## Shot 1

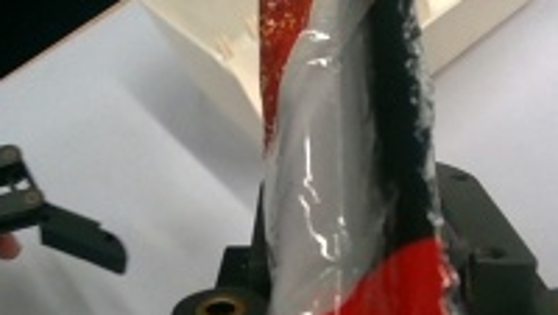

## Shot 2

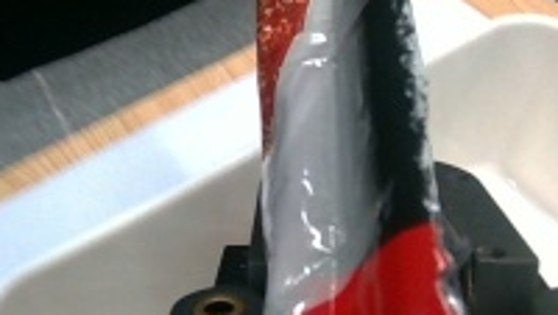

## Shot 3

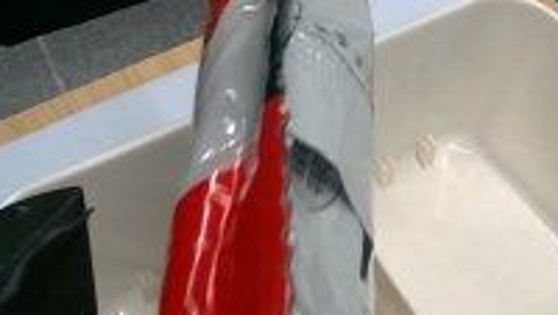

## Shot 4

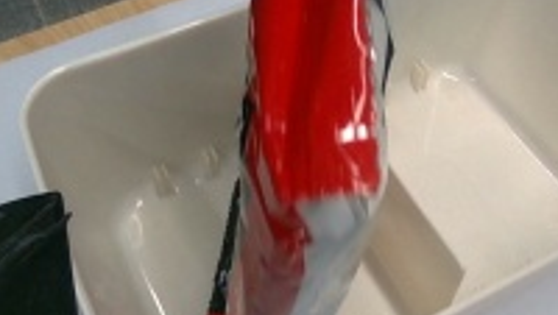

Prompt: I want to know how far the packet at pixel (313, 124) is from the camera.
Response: about 0.073 metres

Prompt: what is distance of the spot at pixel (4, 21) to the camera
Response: about 1.291 metres

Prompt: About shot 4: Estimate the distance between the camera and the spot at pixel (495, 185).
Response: about 0.302 metres

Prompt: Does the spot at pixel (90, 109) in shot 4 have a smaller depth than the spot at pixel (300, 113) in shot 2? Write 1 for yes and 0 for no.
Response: 0

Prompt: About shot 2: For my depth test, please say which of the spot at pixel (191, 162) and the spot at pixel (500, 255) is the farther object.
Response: the spot at pixel (191, 162)

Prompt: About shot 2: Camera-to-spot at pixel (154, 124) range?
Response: about 0.363 metres

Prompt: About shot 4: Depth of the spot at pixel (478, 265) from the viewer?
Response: about 0.278 metres

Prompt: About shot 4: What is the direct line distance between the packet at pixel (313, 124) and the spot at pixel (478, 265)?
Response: about 0.231 metres

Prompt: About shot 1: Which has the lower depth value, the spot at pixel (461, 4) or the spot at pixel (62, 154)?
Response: the spot at pixel (461, 4)

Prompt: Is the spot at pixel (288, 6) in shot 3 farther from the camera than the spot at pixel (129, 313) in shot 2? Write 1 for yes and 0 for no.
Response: 0

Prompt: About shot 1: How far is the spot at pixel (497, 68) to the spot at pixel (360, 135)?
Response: about 0.308 metres

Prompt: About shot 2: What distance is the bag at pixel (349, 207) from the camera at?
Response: about 0.072 metres

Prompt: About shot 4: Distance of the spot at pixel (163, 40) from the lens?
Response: about 0.244 metres

